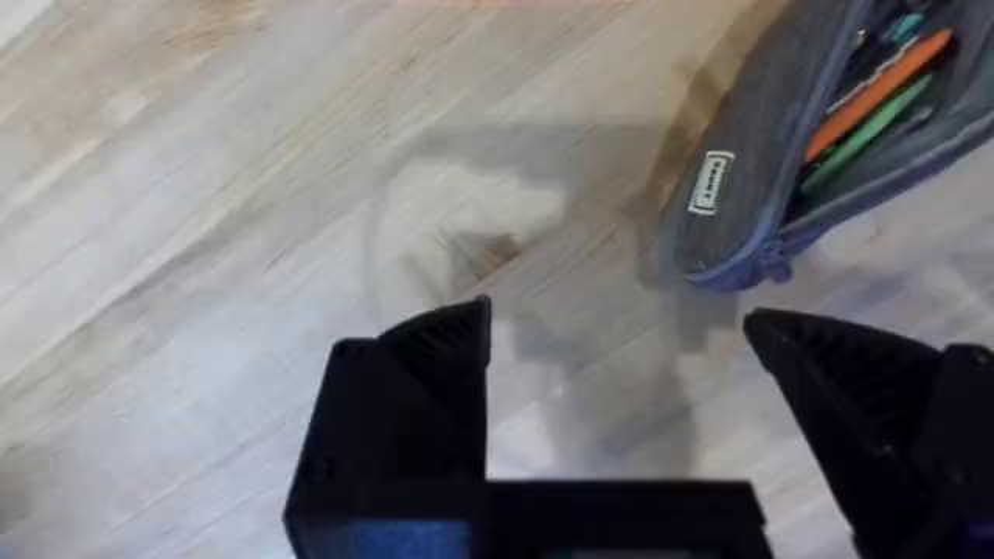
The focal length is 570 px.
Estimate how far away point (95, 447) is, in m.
0.43
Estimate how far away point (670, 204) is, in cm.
36.5
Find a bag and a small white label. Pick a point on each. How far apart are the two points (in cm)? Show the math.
Bag: pixel (761, 148), depth ≈ 31.0 cm
Small white label: pixel (713, 180), depth ≈ 33.3 cm
Difference in the image plane ≈ 2.2 cm
Depth difference = 33.3 − 31.0 = 2.3 cm
Distance = √(difference in the image plane² + depth difference²) = √(2.2² + 2.3²) = 3.2 cm
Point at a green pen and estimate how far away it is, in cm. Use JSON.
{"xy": [873, 131], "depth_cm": 33.5}
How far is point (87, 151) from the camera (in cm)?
39.7
